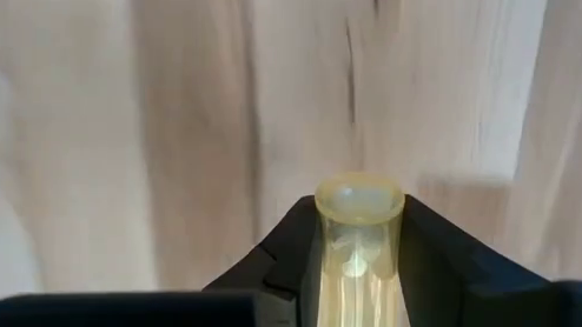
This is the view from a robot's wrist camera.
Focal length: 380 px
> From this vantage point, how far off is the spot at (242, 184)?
14 centimetres
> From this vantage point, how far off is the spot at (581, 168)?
12 centimetres
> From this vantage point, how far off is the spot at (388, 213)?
11 centimetres
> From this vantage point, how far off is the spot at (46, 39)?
13 centimetres
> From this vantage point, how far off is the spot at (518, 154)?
12 centimetres
